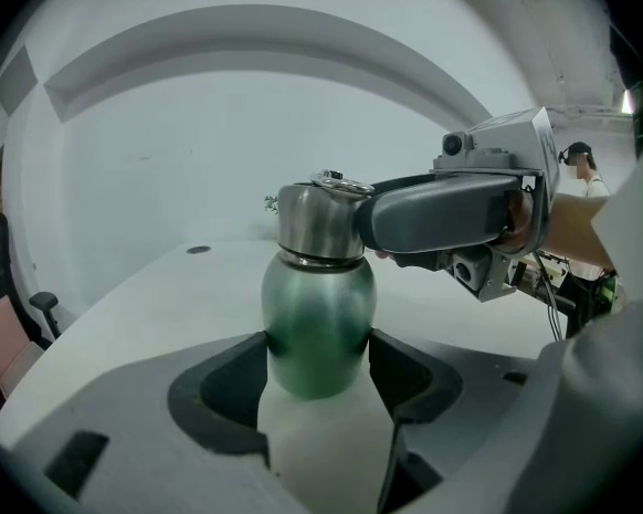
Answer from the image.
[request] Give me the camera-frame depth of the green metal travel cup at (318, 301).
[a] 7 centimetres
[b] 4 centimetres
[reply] [a]
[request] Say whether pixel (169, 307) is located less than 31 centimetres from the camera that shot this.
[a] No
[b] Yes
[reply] [b]
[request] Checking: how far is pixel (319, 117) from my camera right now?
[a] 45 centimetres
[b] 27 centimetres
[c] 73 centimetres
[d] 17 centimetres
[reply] [a]
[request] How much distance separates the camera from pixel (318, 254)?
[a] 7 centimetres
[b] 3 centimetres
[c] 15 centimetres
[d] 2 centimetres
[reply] [a]
